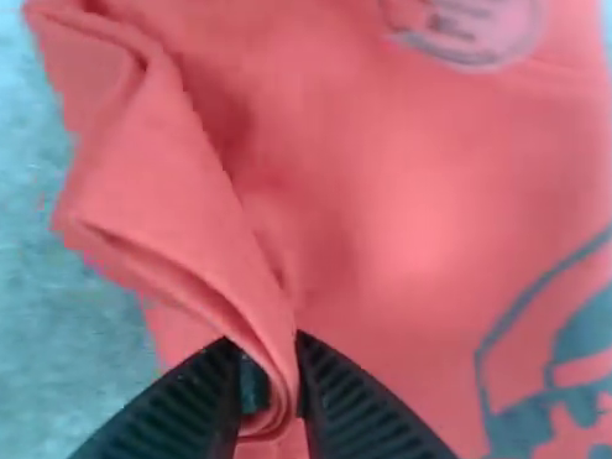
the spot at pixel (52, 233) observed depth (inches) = 5.9
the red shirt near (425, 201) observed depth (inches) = 5.8
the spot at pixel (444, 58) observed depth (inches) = 5.5
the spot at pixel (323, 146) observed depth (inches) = 5.6
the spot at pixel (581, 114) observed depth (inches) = 5.7
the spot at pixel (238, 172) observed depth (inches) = 5.7
